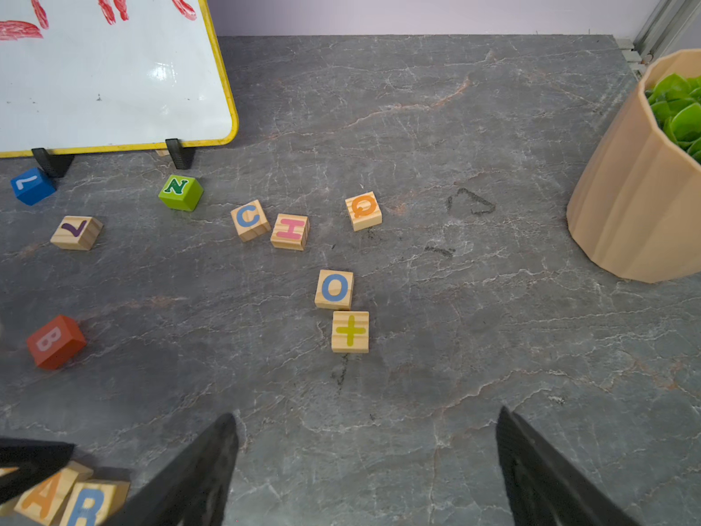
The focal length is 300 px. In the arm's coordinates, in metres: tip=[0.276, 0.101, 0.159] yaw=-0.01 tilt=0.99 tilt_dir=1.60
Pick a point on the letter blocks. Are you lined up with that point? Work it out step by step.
Letter blocks: pixel (45, 494)
Where the gripper would land if lowered vertically: (376, 442)
Error right in the picture: about -0.223 m
Error up in the picture: about -0.030 m
Picture right, in the arm's axes = (cos(yaw), sin(yaw)) = (cos(-0.01), sin(-0.01)) = (1.000, -0.010)
Picture up, in the arm's axes = (-sin(yaw), cos(yaw)) = (0.010, 1.000)
Move = error right * picture right + error up * picture up = -0.223 * (1.000, -0.010) + (-0.030) * (0.010, 1.000) = (-0.223, -0.028) m
Target = tip + move = (0.276, 0.101) + (-0.223, -0.028) = (0.053, 0.073) m
Distance to move = sqrt((-0.223)^2 + (-0.028)^2) = 0.225 m
Lined up (within 0.02 m)? 0.225 >= 0.02, so no
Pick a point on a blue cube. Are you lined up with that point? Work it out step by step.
Blue cube: pixel (33, 185)
Where the gripper would land if lowered vertically: (376, 442)
Error right in the picture: about -0.368 m
Error up in the picture: about 0.221 m
Picture right, in the arm's axes = (cos(yaw), sin(yaw)) = (cos(-0.01), sin(-0.01)) = (1.000, -0.010)
Picture up, in the arm's axes = (-sin(yaw), cos(yaw)) = (0.010, 1.000)
Move = error right * picture right + error up * picture up = -0.368 * (1.000, -0.010) + 0.221 * (0.010, 1.000) = (-0.366, 0.225) m
Target = tip + move = (0.276, 0.101) + (-0.366, 0.225) = (-0.090, 0.326) m
Distance to move = sqrt((-0.366)^2 + 0.225^2) = 0.430 m
Lined up (within 0.02 m)? 0.430 >= 0.02, so no
